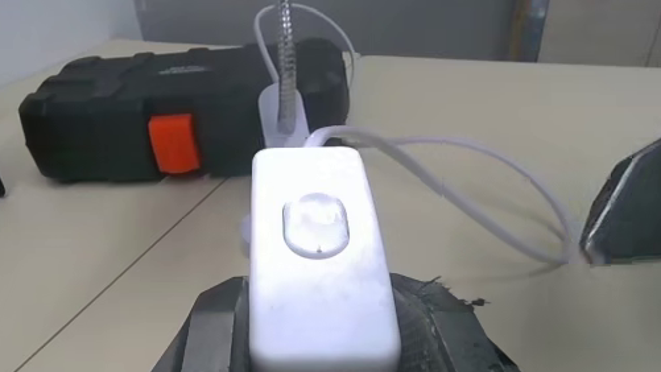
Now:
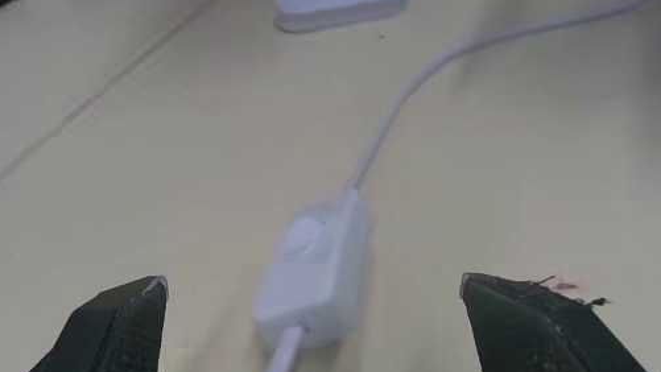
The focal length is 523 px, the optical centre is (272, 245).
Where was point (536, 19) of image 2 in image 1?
[480, 254]
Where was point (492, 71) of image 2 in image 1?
hidden
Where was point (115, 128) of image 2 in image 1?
[88, 359]
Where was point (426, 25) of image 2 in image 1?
hidden
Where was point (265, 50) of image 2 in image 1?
[236, 273]
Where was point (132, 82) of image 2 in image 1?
[108, 304]
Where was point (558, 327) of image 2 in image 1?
on the gripper
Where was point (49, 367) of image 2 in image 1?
on the gripper
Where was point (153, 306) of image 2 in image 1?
on the gripper
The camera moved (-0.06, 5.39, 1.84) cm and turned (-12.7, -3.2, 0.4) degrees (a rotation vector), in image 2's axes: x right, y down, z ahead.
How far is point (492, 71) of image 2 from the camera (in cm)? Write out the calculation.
In image 1: hidden, so can't triangulate
Depth by eye ≈ 23.1 cm
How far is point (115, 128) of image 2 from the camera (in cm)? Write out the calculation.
In image 1: (88, 359)
Lens distortion: small
Without the rotation = (88, 359) rotated by (12.7, 3.2, -0.4) degrees = (124, 241)
Shift in y = 241 − 128 = 113 px
Pixels from centre = 241 − 245 = -4 px
Depth = (focal length × move down − pixels from centre × move ahead) ÷ shift = (523 × 5.39 − (-4) × 1.84) ÷ 113 = (2818.97 − (-7.36)) ÷ 113 = 2826.33 ÷ 113 = 25.0 cm
